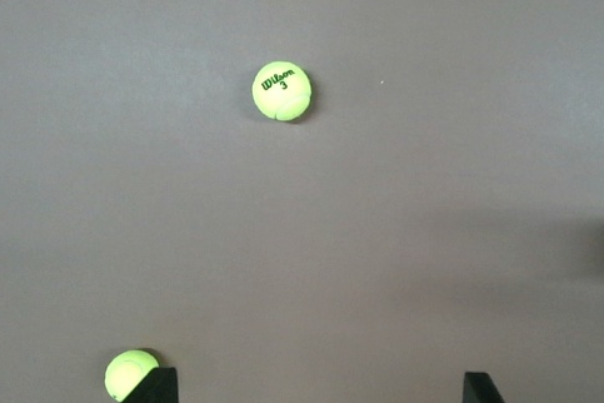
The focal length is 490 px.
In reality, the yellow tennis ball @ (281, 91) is 67 millimeters wide.
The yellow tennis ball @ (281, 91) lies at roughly 554 millimeters from the camera.
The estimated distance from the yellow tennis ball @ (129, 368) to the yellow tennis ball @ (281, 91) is 399 millimeters.
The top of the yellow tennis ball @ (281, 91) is 58 millimeters above the table.
